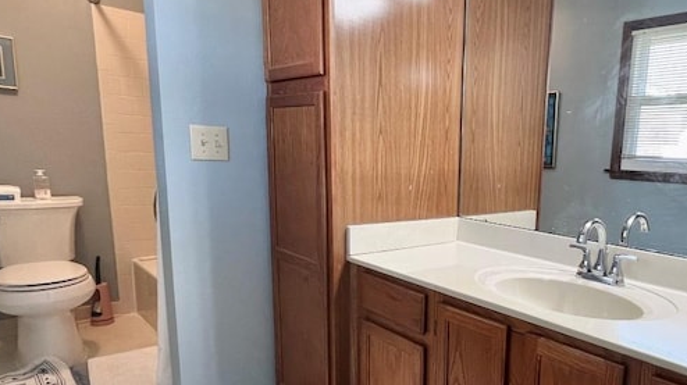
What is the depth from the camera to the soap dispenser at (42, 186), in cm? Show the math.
Edge pixels: (41, 169), (42, 199)
Physical size across the view ≈ 17.4 cm
Size in the image = √((42 - 41)² + (199 - 169)²) = 30 px
Focal length ≈ 440 px
Depth = focal length × physical size / size in the image = 440 × 17.4 / 30 = 255.2 cm
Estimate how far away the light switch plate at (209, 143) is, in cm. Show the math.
Edge pixels: (189, 142), (229, 142)
Physical size across the view ≈ 14.6 cm
Size in the image = 229 - 189 = 40 px
Depth = focal length × physical size / size in the image = 440 × 14.6 / 40 = 160.6 cm
